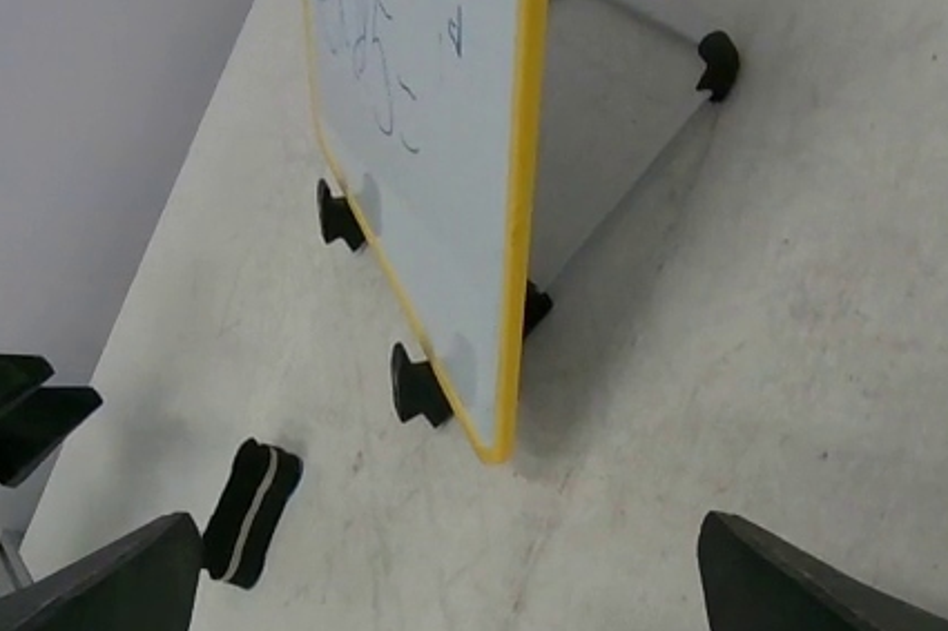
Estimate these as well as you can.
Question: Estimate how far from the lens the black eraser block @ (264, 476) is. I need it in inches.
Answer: Close to 16.8 in.

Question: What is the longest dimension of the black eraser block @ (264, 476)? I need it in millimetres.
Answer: Approximately 70 mm.

